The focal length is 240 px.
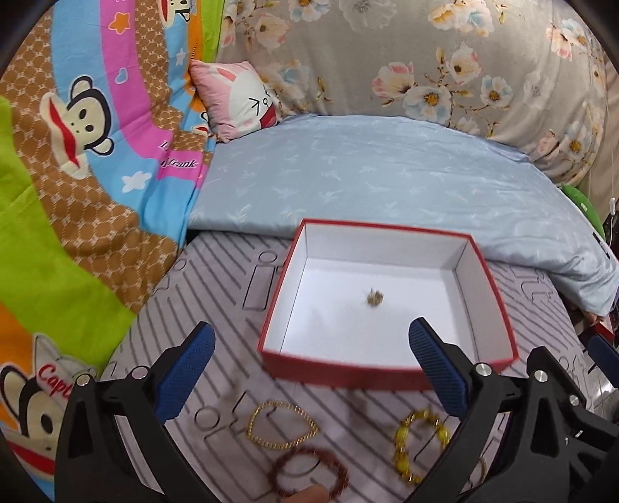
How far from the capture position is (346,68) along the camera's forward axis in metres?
0.751

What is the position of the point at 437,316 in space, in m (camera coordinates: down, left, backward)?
(0.078, -0.152, -0.247)

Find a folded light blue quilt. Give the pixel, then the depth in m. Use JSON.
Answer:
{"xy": [368, 174], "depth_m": 0.472}

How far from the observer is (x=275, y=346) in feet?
0.667

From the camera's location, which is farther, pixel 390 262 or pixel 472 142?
pixel 472 142

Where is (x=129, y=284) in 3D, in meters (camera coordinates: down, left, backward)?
(0.055, 0.298, -0.309)

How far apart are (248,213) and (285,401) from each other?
27.5cm

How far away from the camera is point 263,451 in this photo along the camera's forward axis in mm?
148

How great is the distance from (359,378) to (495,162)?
0.921 metres

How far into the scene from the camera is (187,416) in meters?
0.166

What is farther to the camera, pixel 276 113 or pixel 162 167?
pixel 276 113

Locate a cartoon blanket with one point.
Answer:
[77,174]

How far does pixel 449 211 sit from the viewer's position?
1.182 feet

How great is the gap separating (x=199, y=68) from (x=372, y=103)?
0.708 metres

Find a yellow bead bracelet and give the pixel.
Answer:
(420, 445)

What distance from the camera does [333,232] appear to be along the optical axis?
0.986 feet

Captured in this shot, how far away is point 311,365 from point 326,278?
0.497 feet

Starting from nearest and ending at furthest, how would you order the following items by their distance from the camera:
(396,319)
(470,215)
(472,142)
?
(396,319)
(470,215)
(472,142)

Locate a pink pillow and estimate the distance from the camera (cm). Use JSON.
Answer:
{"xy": [236, 97], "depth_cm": 68.0}

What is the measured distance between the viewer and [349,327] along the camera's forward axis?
24.6 cm

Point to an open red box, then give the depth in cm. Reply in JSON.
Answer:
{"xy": [321, 370], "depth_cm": 16.5}

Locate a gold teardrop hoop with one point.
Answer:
(284, 426)

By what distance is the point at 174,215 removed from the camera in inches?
14.25
